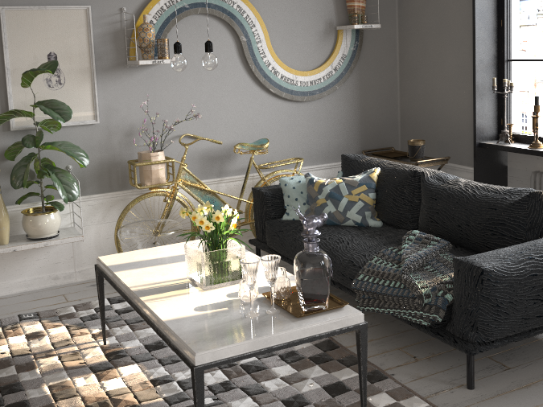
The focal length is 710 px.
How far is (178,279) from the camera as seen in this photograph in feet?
11.0

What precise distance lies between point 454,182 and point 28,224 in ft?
8.75

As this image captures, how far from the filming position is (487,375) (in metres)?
3.39

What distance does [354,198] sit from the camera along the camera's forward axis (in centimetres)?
452

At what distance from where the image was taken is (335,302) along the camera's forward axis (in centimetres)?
296

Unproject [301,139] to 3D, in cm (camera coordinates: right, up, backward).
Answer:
(24, 52, -570)

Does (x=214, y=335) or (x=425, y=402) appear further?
(x=425, y=402)

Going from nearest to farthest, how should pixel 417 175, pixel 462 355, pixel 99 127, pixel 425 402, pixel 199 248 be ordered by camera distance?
pixel 425 402, pixel 199 248, pixel 462 355, pixel 417 175, pixel 99 127

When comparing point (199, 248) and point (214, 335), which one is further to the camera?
point (199, 248)

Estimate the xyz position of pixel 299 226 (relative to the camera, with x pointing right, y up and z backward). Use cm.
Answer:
(18, -15, -468)

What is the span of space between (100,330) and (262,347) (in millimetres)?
1730

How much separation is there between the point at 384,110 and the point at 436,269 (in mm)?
2712

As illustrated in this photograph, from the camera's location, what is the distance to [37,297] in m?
4.78

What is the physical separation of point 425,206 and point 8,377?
239cm

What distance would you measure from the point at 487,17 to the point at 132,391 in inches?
142

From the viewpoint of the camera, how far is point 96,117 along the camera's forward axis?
4.90 metres

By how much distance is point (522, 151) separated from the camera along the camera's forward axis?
16.1 feet

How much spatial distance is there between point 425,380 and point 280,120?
8.96ft

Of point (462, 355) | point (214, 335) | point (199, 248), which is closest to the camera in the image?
point (214, 335)

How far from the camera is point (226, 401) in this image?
3240mm

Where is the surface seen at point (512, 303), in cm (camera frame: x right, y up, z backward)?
(106, -44, -317)

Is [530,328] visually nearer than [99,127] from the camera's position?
Yes

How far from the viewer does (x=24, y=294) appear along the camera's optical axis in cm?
484
